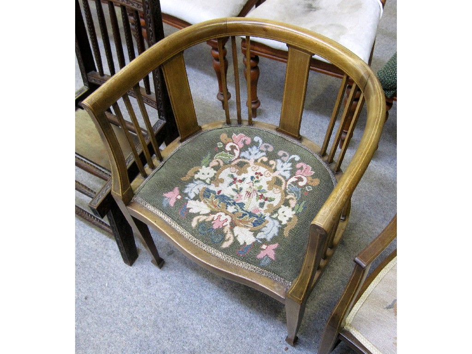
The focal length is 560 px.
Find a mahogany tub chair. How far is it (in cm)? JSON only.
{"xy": [244, 166], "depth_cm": 140.8}
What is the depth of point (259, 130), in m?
1.477
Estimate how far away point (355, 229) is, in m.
1.734
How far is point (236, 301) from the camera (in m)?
1.592
